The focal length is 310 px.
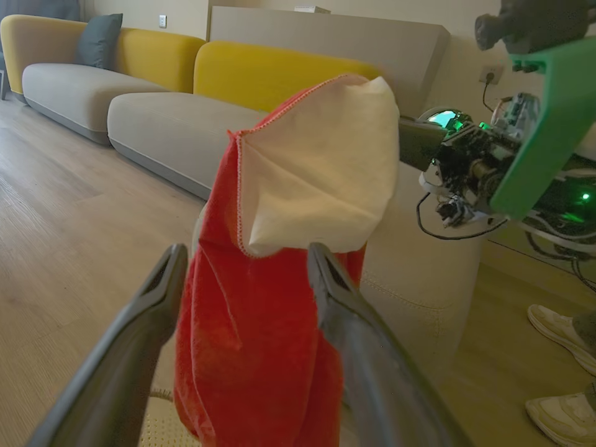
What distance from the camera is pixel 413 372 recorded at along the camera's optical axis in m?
0.07

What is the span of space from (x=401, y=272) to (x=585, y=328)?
0.81 meters

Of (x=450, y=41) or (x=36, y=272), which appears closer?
(x=36, y=272)

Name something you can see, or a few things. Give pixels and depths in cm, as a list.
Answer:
- clothing (246, 335): 20.0 cm

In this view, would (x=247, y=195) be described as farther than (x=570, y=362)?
No

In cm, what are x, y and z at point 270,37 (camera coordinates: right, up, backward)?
(-17.8, 119.2, -189.4)

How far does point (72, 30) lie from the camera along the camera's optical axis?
2.07m

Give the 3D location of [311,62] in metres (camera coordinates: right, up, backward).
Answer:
(0.065, 0.789, -1.480)

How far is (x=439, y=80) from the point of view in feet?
5.59

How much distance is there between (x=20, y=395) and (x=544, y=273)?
188.0cm

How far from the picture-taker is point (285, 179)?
0.16m

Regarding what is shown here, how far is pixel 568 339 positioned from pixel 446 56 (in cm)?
138.3

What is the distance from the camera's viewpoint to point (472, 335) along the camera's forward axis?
1.01m

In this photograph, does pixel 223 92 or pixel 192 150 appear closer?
pixel 192 150

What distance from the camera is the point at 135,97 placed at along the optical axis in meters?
1.43

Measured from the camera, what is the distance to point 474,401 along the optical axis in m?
0.80

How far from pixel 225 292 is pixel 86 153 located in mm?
1778

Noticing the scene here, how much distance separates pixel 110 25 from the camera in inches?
78.99
